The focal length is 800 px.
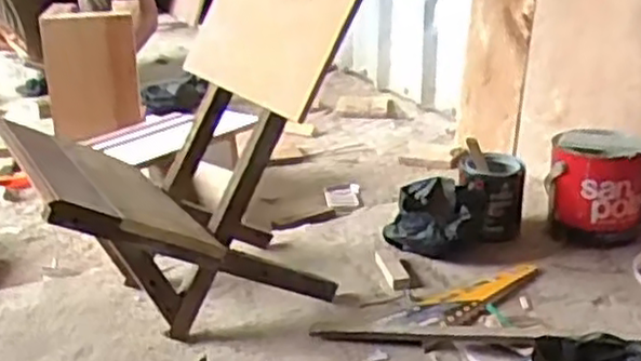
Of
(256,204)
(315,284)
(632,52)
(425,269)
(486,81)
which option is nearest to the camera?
(315,284)

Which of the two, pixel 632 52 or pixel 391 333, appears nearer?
pixel 391 333

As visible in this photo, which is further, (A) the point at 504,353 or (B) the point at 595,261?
(B) the point at 595,261

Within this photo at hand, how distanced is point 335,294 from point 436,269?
0.173 m

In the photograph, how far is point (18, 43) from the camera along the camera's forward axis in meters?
2.163

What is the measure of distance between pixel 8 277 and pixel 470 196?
75.6 centimetres

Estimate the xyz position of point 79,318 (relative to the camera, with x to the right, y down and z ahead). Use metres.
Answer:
(-0.334, 0.191, 1.098)

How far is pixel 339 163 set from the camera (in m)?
1.806

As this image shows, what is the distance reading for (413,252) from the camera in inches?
49.96

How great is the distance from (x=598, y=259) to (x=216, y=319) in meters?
0.619

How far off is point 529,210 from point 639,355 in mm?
698

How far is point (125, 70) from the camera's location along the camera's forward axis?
6.117 ft

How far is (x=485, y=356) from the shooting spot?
3.244 ft

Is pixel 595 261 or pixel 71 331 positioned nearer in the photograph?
pixel 71 331

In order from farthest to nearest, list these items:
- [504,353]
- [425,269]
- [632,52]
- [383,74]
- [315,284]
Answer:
[383,74] > [632,52] > [425,269] > [315,284] > [504,353]

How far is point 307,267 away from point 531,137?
591 millimetres

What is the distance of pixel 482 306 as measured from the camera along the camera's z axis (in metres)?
1.105

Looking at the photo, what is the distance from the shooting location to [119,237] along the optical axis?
2.958ft

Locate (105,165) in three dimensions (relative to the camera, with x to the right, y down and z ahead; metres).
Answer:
(-0.291, -0.020, 1.070)

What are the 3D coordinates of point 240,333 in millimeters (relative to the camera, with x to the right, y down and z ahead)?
(-108, 206, 1072)

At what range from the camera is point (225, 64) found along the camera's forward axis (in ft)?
3.604

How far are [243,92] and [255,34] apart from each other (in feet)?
0.390

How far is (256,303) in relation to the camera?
3.772ft
